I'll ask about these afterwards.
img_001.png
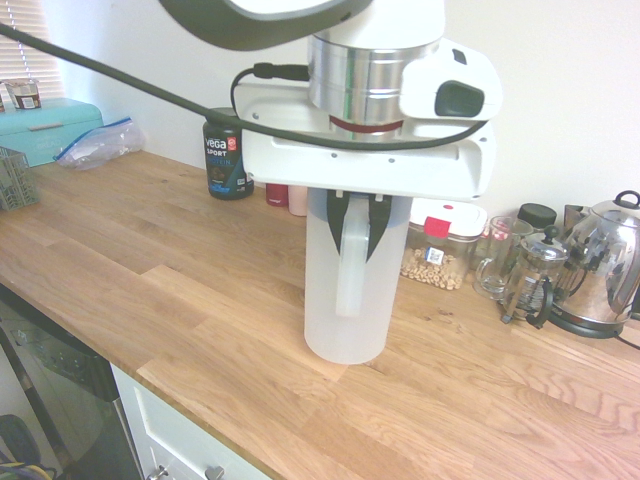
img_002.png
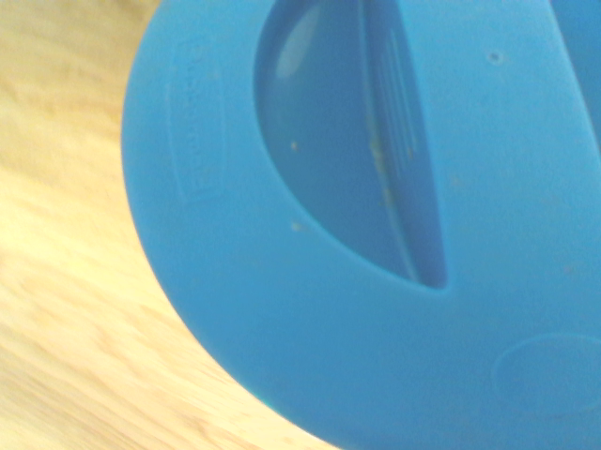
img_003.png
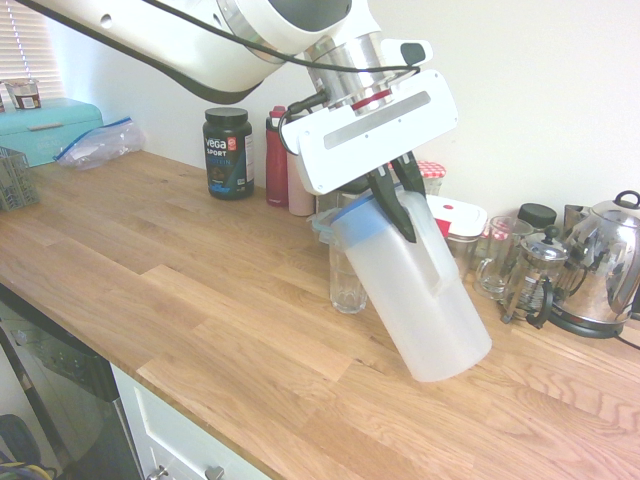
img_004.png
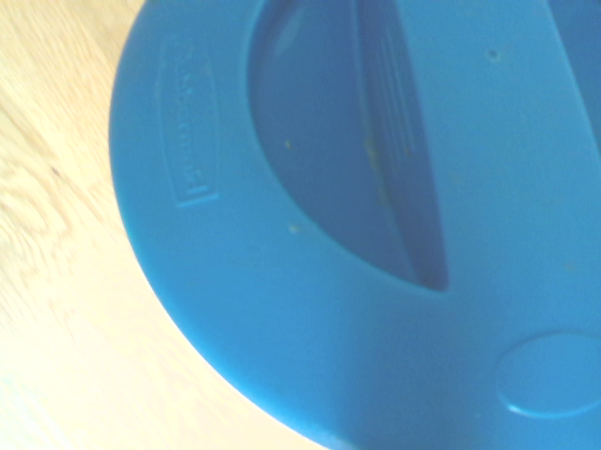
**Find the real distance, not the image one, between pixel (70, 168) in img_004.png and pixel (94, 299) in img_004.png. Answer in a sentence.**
A straight line from pixel (70, 168) in img_004.png to pixel (94, 299) in img_004.png would be 9.0cm long.

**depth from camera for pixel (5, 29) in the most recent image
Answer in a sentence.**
The range from the camera to pixel (5, 29) in the most recent image is 29.4cm.

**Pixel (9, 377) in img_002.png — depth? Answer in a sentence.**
The z-distance from the camera to pixel (9, 377) in img_002.png is 38.9cm.

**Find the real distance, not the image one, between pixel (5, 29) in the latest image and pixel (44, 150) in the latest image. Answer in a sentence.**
The segment joining pixel (5, 29) in the latest image and pixel (44, 150) in the latest image has a length of 6.6cm.

